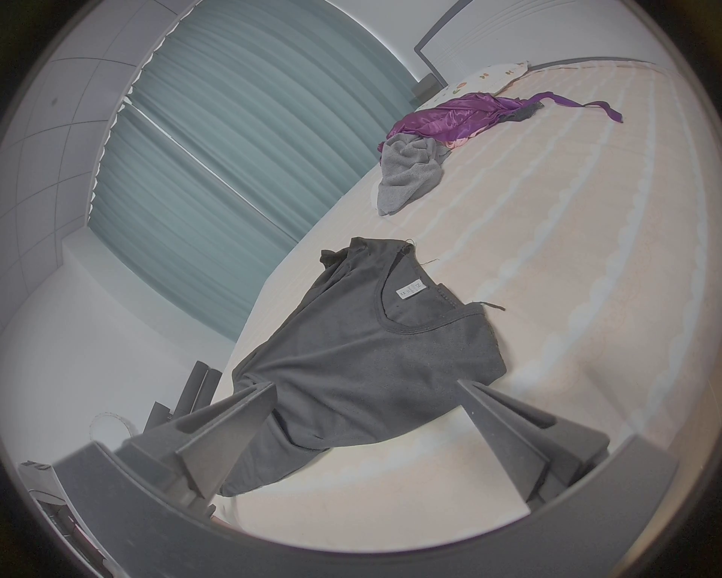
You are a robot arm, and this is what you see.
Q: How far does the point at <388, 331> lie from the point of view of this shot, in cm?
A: 21.5 cm
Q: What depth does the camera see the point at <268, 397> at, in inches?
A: 3.2 in
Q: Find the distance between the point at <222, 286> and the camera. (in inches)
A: 72.2 in
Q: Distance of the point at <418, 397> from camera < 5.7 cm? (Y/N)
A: N
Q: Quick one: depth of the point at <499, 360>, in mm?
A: 114 mm
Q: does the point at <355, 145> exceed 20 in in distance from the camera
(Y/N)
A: Y
